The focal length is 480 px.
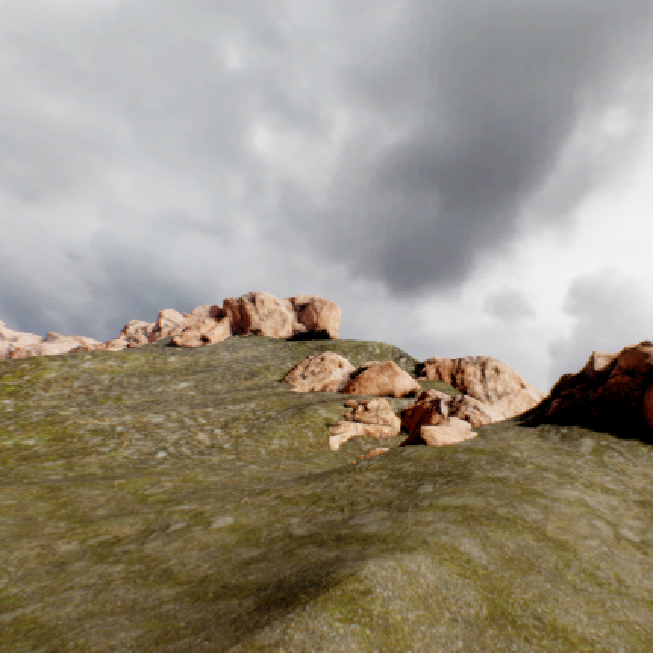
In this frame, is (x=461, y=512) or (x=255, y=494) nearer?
(x=461, y=512)

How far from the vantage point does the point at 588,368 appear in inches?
1108

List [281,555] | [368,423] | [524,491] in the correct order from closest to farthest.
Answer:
[281,555]
[524,491]
[368,423]

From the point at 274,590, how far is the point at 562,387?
82.8 ft

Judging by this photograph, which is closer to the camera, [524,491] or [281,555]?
[281,555]

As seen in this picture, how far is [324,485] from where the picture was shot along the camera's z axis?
2039cm

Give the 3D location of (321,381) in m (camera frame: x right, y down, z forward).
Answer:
(-0.21, 7.83, 66.45)

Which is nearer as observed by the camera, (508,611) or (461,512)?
(508,611)

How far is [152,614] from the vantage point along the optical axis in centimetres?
1025

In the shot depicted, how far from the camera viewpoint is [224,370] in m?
77.9

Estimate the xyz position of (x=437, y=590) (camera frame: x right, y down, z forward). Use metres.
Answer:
(2.17, 5.16, 8.98)

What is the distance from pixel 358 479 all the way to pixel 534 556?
10.1 metres

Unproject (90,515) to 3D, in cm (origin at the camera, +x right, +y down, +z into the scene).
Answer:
(-901, 749, 1989)

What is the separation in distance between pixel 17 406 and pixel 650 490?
62.5 meters

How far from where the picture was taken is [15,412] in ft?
182

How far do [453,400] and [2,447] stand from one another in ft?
122

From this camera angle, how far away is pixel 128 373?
73157 mm

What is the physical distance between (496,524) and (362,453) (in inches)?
1059

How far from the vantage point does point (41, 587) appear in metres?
13.5

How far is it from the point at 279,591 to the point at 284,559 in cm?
259

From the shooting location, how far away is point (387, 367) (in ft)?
198

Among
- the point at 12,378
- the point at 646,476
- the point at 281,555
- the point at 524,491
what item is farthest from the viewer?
the point at 12,378

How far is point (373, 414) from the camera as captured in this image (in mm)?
46676
